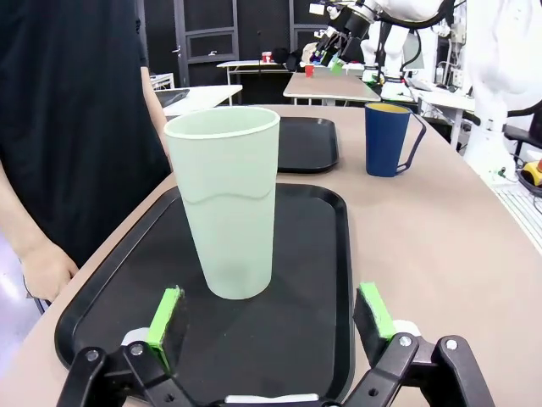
The spot at [488, 75] sits 26 in from the camera.
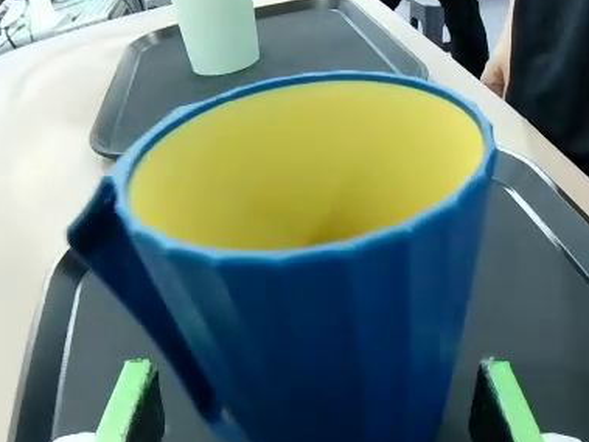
The spot at [95, 100] sits 21 in from the camera.
